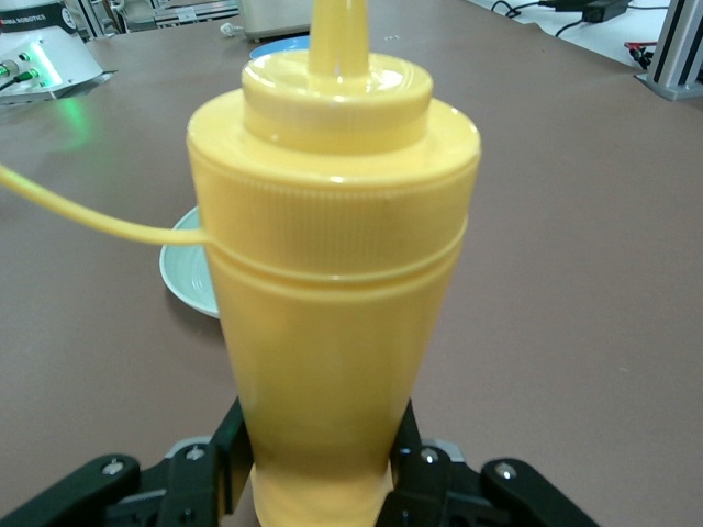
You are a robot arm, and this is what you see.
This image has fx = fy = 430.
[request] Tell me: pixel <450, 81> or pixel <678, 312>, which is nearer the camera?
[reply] Closer: pixel <678, 312>
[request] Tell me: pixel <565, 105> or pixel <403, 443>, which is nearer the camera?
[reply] Closer: pixel <403, 443>
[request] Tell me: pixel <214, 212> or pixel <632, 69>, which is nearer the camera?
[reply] Closer: pixel <214, 212>
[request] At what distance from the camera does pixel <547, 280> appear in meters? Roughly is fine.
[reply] The depth is 0.29 metres.
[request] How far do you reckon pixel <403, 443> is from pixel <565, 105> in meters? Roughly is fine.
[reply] About 0.54 metres apart.
